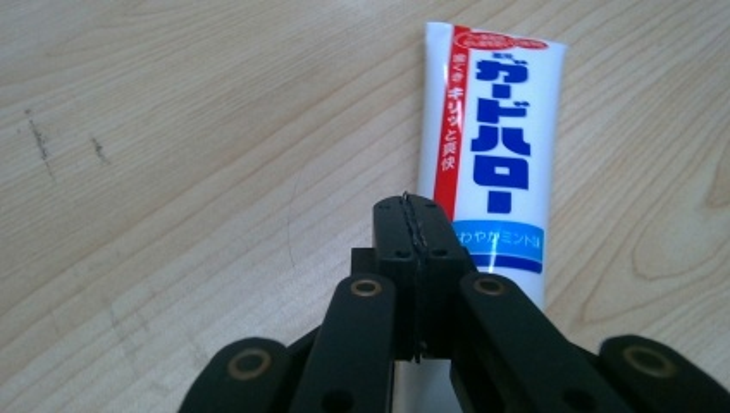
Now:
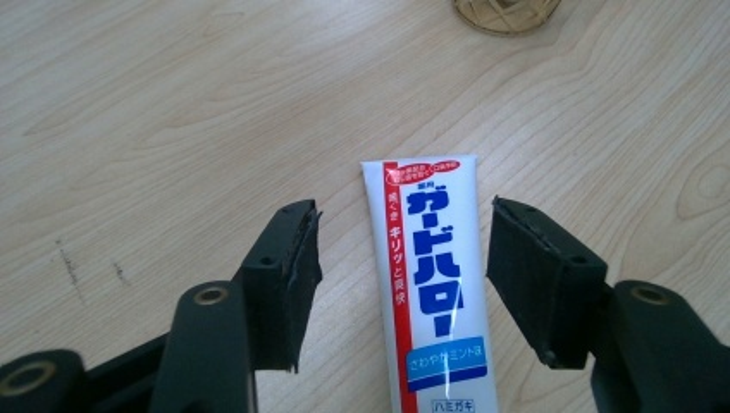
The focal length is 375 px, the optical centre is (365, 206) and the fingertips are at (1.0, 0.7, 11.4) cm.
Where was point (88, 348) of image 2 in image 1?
[56, 230]
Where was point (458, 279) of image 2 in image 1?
[527, 158]
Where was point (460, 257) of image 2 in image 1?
[533, 136]
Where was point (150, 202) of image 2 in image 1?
[140, 73]
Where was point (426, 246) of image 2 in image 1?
[492, 115]
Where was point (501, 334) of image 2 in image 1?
[563, 242]
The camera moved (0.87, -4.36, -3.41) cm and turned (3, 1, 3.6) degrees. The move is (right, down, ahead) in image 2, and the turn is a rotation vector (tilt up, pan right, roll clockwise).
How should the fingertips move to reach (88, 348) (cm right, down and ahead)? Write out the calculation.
In image 1: (56, 230)
Lens distortion: small
Corrected for the turn = (56, 230) rotated by (-3, -1, -3.6) degrees = (46, 270)
Parallax in y = 270 − 348 = -78 px
Pixels from centre = 270 − 206 = 64 px
Depth = (focal length × move down − pixels from centre × move ahead) / parallax = (375 × (-4.36) − 64 × (-3.41)) / (-78) = (-1635 − (-218.24)) / (-78) = -1416.76 / (-78) = 18.2 cm
Right of the camera ≈ -13.6 cm
Down from the camera ≈ 7.0 cm
Offset = (right, down, depth) − fingertips = (-13.6, 7.0, 18.2) − (1.0, 0.7, 11.4) = (-14.6, 6.3, 6.8) cm
Would closing now pinch that exact spot? no
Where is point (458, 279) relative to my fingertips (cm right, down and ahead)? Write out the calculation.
In image 1: (527, 158)
Lens distortion: small
Corrected for the turn = (527, 158) rotated by (-3, -1, -3.6) degrees = (516, 168)
Parallax in y = 168 − 279 = -111 px
Pixels from centre = 168 − 206 = -38 px
Depth = (focal length × move down − pixels from centre × move ahead) / parallax = (375 × (-4.36) − (-38) × (-3.41)) / (-111) = (-1635 − 129.58) / (-111) = -1764.58 / (-111) = 15.9 cm
Right of the camera = (x − centre x) × depth / focal length = (458 − 365) × 15.9 / 375 = 3.9 cm
Down from the camera = (y − centre y) × depth / focal length = (279 − 206) × 15.9 / 375 = 3.1 cm
Offset = (right, down, depth) − fingertips = (3.9, 3.1, 15.9) − (1.0, 0.7, 11.4) = (2.9, 2.4, 4.5) cm
Would closing now pinch that exact spot? no
